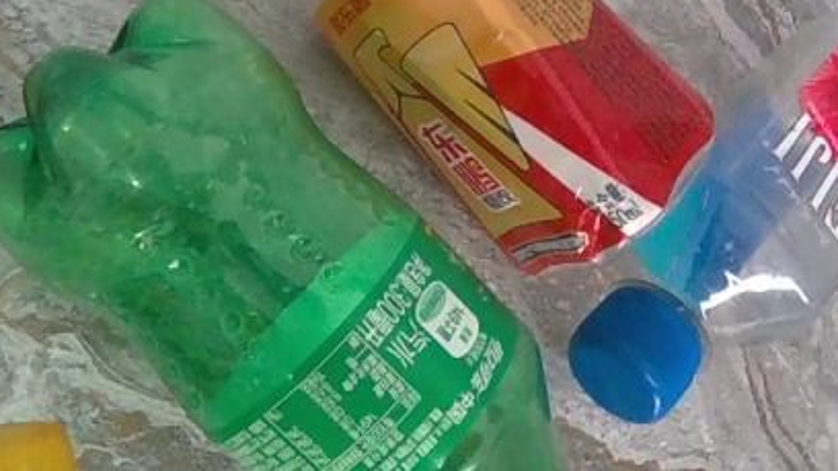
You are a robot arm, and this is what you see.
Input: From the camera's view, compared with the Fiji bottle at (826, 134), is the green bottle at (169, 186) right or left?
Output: left
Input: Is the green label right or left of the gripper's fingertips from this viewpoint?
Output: left
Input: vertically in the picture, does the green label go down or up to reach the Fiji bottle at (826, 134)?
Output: up
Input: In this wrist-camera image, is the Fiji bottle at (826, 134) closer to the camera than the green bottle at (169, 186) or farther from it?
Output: farther
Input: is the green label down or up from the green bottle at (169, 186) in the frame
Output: down
